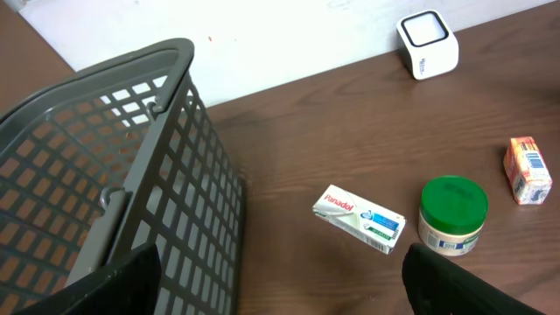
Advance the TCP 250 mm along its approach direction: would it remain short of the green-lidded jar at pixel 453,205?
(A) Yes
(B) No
(B) No
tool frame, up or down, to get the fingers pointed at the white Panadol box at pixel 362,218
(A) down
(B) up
(A) down
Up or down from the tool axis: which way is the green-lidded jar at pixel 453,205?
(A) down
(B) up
(A) down
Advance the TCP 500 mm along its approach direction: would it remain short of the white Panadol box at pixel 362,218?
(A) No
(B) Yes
(A) No
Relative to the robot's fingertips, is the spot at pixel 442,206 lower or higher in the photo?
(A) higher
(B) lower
(A) higher
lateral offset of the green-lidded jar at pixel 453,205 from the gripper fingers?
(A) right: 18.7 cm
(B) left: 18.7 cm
(A) right: 18.7 cm
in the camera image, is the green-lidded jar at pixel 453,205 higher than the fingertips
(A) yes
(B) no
(A) yes
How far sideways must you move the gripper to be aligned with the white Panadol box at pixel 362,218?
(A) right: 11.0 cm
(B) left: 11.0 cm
(A) right: 11.0 cm
